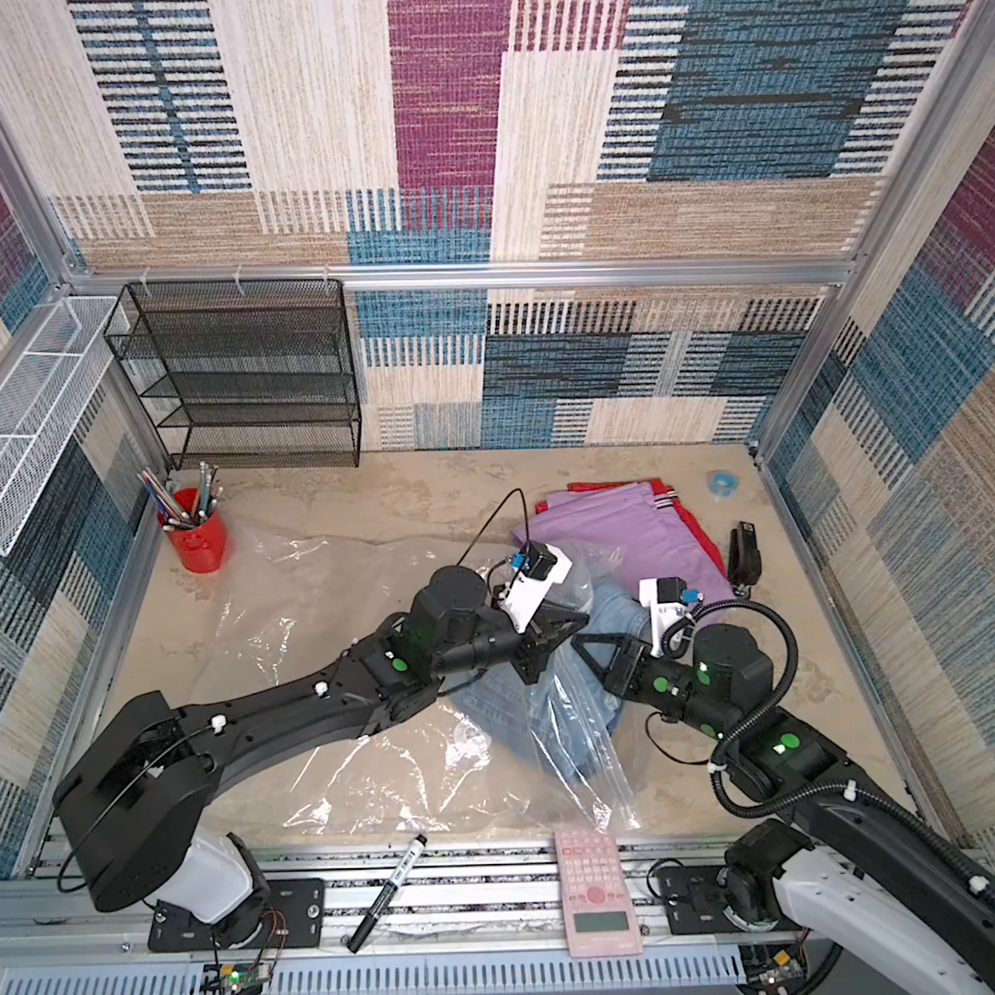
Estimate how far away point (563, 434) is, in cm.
124.9
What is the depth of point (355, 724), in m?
0.556
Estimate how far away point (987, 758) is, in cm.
77.2
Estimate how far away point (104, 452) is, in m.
1.072
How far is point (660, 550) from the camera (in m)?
1.014
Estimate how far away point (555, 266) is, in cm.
97.3
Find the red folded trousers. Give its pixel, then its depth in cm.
(661, 491), 110.5 cm
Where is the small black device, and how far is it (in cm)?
(743, 570), 100.1 cm
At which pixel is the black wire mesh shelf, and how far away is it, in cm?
(240, 372), 111.8 cm
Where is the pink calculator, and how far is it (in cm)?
(600, 912), 74.1 cm
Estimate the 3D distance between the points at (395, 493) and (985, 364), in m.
0.860
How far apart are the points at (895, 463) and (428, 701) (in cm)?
77.9
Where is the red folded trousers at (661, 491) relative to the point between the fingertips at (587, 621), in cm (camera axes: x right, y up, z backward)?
21.8, 16.6, -37.6
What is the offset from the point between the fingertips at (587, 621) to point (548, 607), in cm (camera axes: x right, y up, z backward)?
-5.1, 2.1, 3.1
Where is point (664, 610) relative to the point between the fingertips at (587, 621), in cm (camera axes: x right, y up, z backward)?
8.5, 1.4, 1.1
